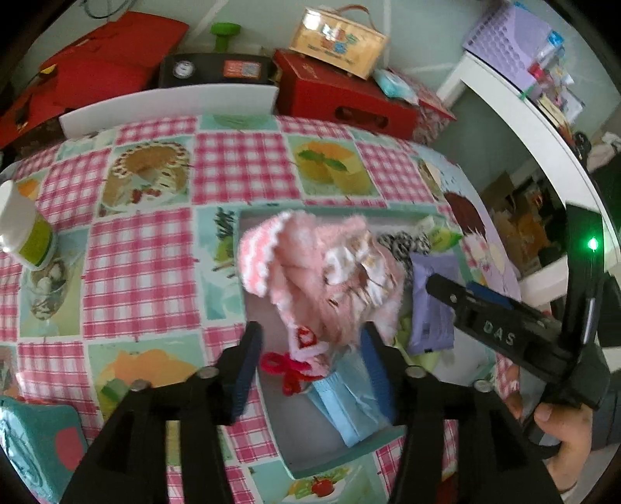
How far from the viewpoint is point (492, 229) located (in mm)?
401

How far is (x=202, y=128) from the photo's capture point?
0.262 meters

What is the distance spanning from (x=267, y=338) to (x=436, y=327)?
16.3 centimetres

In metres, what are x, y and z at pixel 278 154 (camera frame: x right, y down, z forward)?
(-0.040, -0.146, 0.284)

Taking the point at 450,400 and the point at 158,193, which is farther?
the point at 158,193

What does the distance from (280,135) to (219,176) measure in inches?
4.64

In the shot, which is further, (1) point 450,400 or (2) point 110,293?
(2) point 110,293

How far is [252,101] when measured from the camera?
1.049 ft

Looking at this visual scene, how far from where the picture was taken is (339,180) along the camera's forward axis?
300 millimetres

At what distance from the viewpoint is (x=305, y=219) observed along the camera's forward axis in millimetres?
169

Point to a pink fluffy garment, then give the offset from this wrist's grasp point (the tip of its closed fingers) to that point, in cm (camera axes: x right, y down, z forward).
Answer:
(311, 271), offset (0.2, -3.1, 6.0)

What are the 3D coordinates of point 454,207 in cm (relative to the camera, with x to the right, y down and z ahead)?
(27.4, -11.2, 38.1)

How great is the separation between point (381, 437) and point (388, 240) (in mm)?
201

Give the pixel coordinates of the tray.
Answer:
[272,419]

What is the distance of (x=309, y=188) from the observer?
277 millimetres

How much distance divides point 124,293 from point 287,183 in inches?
8.40

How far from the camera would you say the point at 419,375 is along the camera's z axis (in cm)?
7.3

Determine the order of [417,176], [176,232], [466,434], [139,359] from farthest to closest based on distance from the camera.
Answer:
[417,176] → [176,232] → [139,359] → [466,434]

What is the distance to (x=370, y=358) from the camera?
3.90 inches
